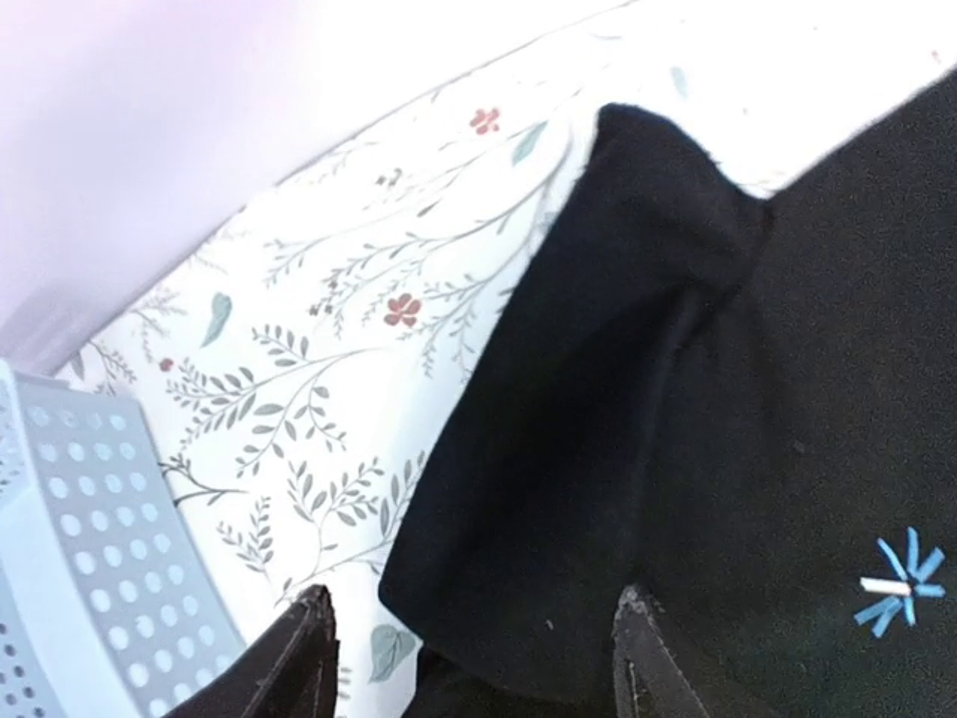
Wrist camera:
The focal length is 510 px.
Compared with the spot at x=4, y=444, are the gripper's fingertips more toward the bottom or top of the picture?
bottom
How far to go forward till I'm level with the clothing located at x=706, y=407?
approx. 9.2 cm
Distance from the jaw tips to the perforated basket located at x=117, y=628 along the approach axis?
approx. 1.5 cm
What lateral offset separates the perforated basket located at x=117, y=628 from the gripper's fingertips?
12.7 cm to the left
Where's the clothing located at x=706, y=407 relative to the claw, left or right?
right
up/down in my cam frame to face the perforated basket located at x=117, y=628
down
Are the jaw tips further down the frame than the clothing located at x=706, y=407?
yes
